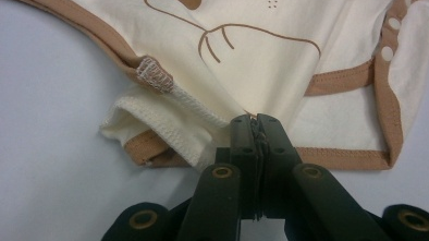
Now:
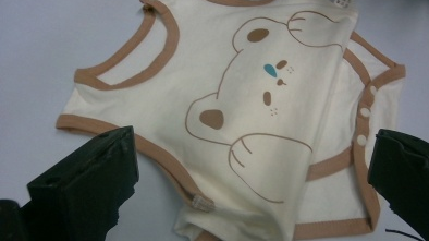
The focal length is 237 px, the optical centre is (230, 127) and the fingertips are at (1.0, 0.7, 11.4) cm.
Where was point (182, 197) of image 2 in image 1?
[120, 68]
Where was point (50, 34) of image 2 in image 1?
out of view
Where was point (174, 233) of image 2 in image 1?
[101, 136]
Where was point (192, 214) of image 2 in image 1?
[132, 98]
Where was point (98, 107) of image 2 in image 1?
out of view
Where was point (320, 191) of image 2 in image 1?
[323, 110]
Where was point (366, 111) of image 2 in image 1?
[396, 23]
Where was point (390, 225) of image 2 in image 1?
[411, 167]
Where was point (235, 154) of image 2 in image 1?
[210, 43]
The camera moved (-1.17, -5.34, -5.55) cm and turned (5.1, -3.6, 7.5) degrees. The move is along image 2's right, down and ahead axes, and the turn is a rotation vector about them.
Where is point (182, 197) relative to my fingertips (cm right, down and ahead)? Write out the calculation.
Same point in image 1: (120, 68)
Lens distortion: small
Without the rotation = (120, 68) rotated by (-5.1, 3.6, -7.5) degrees = (134, 104)
Shift in y = 104 - 197 = -93 px
Pixels from centre = 104 - 127 = -23 px
Depth = (focal length * move down - pixels from centre * move ahead) / shift = (237 * (-5.34) - (-23) * (-5.55)) / (-93) = (-1265.58 - 127.65) / (-93) = -1393.23 / (-93) = 15.0 cm
Right of the camera = (x - centre x) * depth / focal length = (182 - 230) * 15.0 / 237 = -3.0 cm
Down from the camera = (y - centre y) * depth / focal length = (197 - 127) * 15.0 / 237 = 4.4 cm
From the fingertips = (right, down, depth) - fingertips = (-3.0, 4.4, 15.0) - (1.0, 0.7, 11.4) = (-4.0, 3.7, 3.6) cm
Would the fingertips close on that exact spot? no
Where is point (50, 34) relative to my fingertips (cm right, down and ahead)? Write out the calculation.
Same point in image 1: out of view, so can't triangulate
Depth by eye ≈ 24.8 cm
Right of the camera ≈ -19.1 cm
Down from the camera ≈ -9.9 cm
From the fingertips = (right, down, depth) - fingertips = (-19.1, -9.9, 24.8) - (1.0, 0.7, 11.4) = (-20.1, -10.6, 13.4) cm
Would the fingertips close on that exact spot? no
